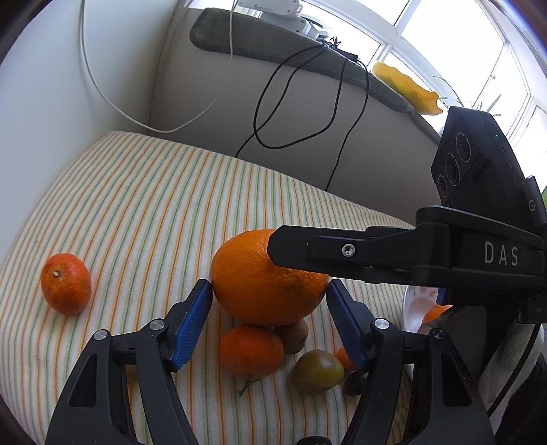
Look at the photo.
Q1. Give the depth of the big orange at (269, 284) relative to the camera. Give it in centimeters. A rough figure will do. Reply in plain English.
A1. The big orange at (269, 284) sits 10 cm from the camera.

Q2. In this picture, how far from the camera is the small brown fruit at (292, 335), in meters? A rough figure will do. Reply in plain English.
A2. The small brown fruit at (292, 335) is at a depth of 0.12 m.

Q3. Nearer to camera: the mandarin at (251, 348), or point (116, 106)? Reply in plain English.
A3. When the mandarin at (251, 348) and point (116, 106) are compared by distance to the camera, the closer is the mandarin at (251, 348).

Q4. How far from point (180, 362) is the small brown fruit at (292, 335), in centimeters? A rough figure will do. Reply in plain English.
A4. Taking depth into account, the small brown fruit at (292, 335) and point (180, 362) are 8 cm apart.

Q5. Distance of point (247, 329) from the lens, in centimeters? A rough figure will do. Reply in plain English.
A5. In camera coordinates, point (247, 329) has a depth of 11 cm.

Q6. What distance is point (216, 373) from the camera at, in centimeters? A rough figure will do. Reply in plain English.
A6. The distance from the camera to point (216, 373) is 10 cm.

